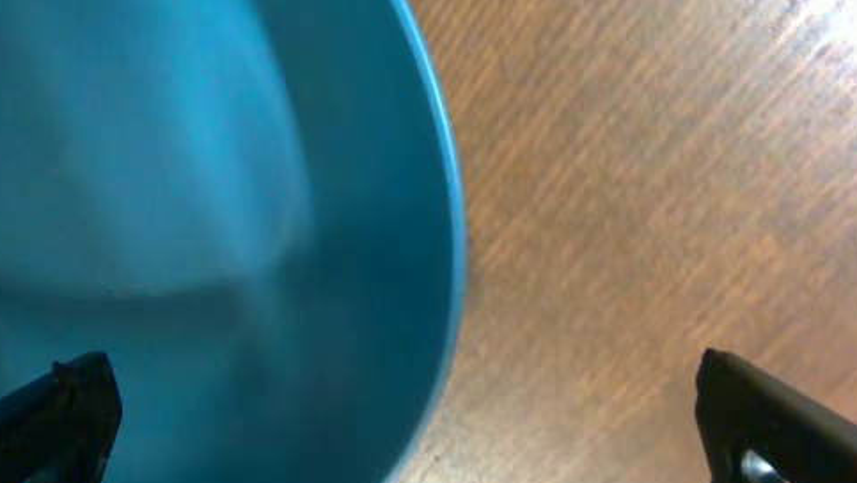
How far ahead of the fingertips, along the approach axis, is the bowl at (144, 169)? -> 6.2 centimeters
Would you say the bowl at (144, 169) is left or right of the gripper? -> left
